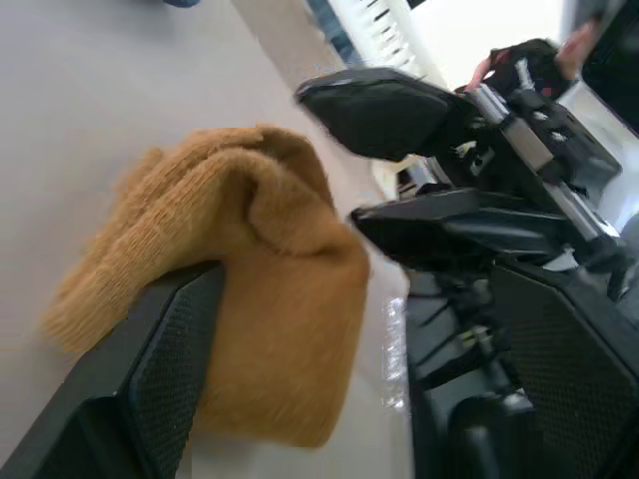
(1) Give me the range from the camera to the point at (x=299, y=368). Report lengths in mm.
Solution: 102 mm
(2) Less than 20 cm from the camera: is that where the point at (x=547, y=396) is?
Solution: yep
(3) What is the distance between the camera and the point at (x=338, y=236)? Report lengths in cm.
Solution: 11.8 cm
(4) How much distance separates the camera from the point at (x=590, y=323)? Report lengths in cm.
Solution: 6.5 cm
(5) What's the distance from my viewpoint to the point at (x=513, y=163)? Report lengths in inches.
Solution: 5.2 in
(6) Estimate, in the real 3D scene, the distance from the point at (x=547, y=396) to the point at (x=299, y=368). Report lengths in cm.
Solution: 5.6 cm
